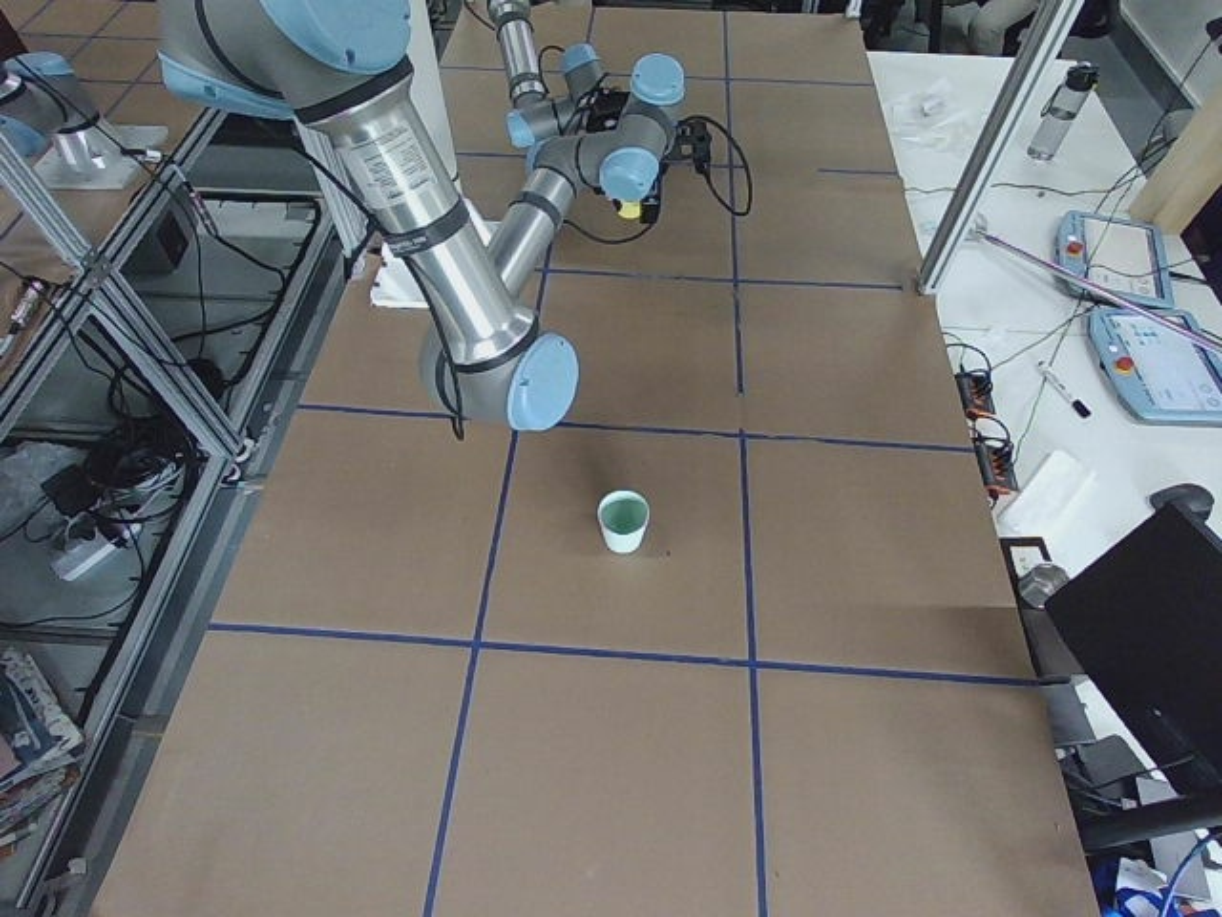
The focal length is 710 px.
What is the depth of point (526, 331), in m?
0.798
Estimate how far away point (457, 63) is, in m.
1.955
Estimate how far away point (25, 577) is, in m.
1.862
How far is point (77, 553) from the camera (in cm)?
187.4
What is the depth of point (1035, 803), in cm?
90.3
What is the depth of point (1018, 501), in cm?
126.1
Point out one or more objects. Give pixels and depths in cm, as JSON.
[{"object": "white folded paper towel", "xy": [1060, 484], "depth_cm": 128.1}, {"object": "clear water bottle", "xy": [1058, 111], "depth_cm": 182.4}, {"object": "black computer monitor", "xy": [1156, 600], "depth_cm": 80.5}, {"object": "aluminium frame post", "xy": [1045, 29], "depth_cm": 101.7}, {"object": "orange black connector strip", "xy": [997, 459], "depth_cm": 128.5}]
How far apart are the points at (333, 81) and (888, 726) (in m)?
0.987
